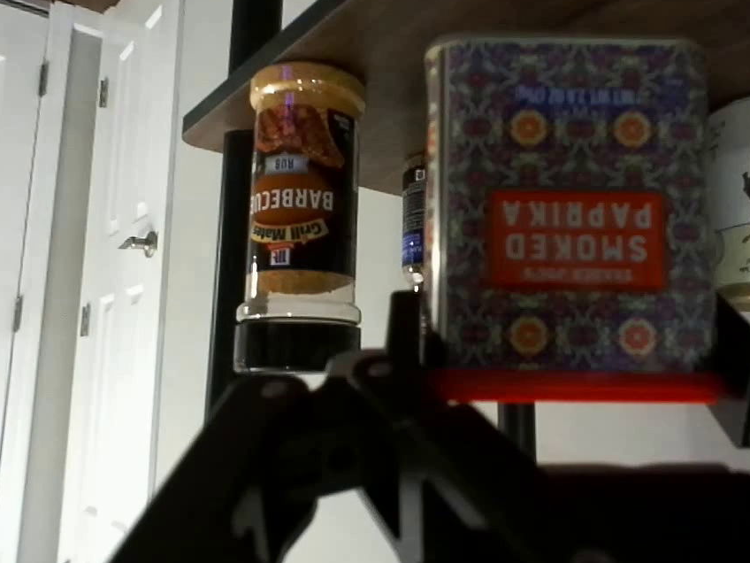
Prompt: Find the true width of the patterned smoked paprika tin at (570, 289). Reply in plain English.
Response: Somewhere near 59 millimeters.

